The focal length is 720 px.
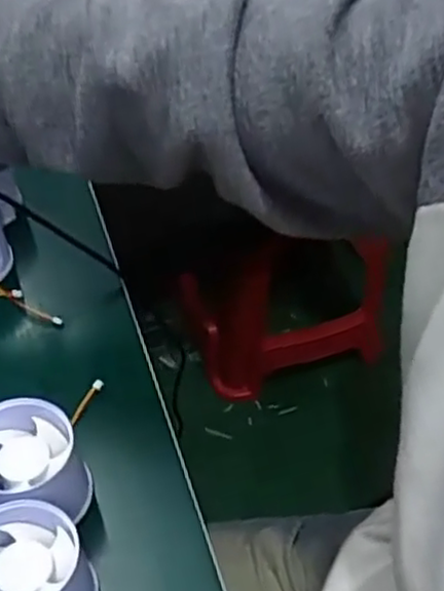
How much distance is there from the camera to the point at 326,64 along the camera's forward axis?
278 mm

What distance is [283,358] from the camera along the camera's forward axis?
1.27 m

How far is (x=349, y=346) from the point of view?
1.34m

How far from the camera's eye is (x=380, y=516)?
1.613ft

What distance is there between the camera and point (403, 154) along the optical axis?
28.1 cm

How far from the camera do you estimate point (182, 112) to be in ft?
1.01

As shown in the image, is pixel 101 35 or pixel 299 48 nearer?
pixel 299 48

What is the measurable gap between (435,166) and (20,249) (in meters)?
0.35

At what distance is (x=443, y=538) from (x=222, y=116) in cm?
19.0

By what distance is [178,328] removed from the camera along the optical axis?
4.547ft

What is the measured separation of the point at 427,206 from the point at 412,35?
60mm

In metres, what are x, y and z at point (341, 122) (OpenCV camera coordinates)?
(0.046, -0.065, 0.280)

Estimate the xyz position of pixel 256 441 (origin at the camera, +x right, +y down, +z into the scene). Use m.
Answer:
(0.065, 0.275, 1.323)

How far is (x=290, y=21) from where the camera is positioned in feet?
0.96

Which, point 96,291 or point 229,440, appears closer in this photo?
point 96,291

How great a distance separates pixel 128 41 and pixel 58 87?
4.3 centimetres

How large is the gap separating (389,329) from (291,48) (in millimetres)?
1121

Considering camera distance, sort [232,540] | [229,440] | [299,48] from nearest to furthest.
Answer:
1. [299,48]
2. [232,540]
3. [229,440]

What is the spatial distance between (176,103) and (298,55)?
0.06 m

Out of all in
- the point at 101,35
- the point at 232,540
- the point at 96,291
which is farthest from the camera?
the point at 232,540

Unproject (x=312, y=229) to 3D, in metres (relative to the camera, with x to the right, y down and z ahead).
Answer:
(0.044, -0.031, 0.351)

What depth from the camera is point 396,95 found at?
0.27m

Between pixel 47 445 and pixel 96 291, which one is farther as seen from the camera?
pixel 96 291
